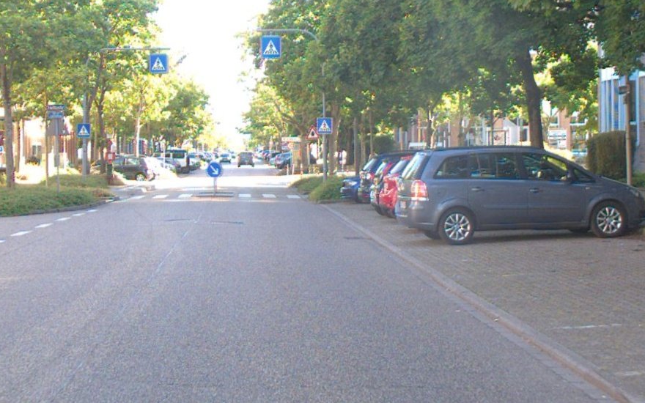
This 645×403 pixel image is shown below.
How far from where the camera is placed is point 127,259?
1820cm

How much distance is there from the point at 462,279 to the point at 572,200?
20.6 ft

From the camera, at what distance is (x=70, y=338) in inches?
408

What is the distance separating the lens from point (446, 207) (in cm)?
2042

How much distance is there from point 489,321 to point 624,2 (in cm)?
1228

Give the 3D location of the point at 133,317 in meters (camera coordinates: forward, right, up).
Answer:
(11.61, -1.86, -1.08)

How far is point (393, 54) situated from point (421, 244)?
20.6m

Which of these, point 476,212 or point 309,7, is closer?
point 476,212

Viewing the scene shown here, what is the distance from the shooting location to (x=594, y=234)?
845 inches

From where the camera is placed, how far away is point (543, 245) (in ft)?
64.0

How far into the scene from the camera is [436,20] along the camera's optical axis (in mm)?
32550

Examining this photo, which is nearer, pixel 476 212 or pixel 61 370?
pixel 61 370

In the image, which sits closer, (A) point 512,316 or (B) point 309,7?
(A) point 512,316

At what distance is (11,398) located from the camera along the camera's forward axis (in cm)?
768

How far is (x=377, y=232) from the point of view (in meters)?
24.6

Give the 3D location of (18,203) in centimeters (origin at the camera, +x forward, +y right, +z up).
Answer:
(3649, -944, -6)

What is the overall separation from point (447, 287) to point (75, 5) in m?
27.8

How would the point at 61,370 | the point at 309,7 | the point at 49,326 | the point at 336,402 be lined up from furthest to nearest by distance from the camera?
1. the point at 309,7
2. the point at 49,326
3. the point at 61,370
4. the point at 336,402

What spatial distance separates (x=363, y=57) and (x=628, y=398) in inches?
1264

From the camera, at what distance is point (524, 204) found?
20608 mm

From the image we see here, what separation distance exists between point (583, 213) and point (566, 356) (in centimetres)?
1159

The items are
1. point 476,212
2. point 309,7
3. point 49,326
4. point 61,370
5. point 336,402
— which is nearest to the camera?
point 336,402

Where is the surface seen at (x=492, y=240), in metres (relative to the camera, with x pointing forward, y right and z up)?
(20.91, 2.97, -0.65)
